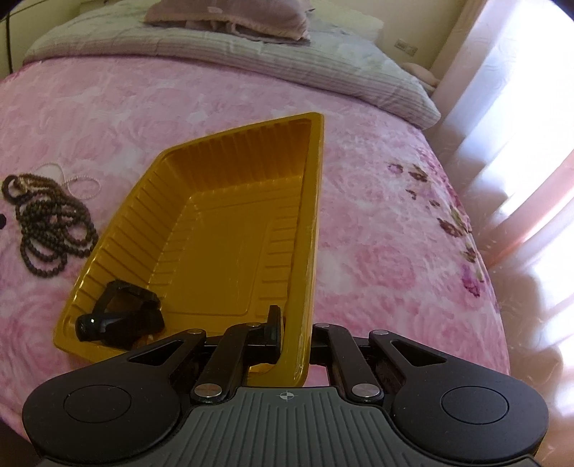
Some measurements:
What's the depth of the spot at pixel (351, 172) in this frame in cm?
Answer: 45.1 centimeters
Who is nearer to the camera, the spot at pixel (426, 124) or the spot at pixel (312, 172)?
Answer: The spot at pixel (312, 172)
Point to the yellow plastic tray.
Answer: (230, 216)
